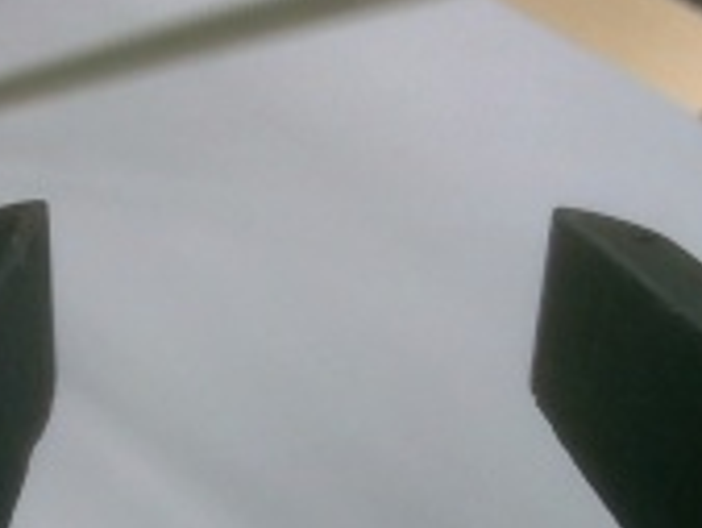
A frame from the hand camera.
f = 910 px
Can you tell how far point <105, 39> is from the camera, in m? About 0.422 m.
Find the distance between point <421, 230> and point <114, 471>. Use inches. About 6.1 in.
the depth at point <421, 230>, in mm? About 376 mm.
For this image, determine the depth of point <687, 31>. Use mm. About 499 mm.
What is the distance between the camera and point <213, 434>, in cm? About 31.5 cm.
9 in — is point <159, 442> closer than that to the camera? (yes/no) No.
